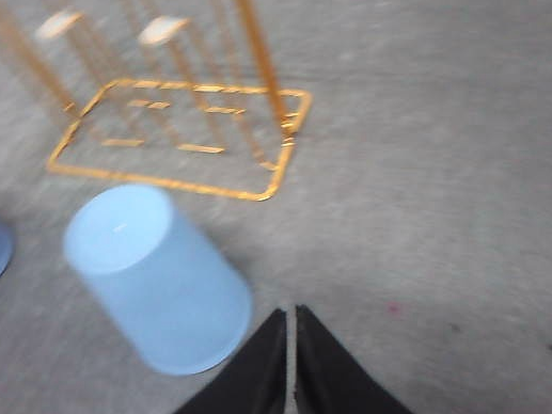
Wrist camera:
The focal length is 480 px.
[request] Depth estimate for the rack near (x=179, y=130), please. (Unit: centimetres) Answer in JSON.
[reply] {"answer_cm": 45.4}
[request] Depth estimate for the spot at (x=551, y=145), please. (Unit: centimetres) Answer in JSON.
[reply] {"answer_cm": 35.4}
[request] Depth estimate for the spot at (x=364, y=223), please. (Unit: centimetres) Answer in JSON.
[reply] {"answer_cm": 34.8}
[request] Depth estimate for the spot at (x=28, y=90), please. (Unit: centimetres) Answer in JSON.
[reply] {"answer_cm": 54.9}
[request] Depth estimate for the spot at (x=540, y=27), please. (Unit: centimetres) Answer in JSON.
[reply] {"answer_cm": 43.5}
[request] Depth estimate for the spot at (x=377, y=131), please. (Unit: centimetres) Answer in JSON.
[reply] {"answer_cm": 39.9}
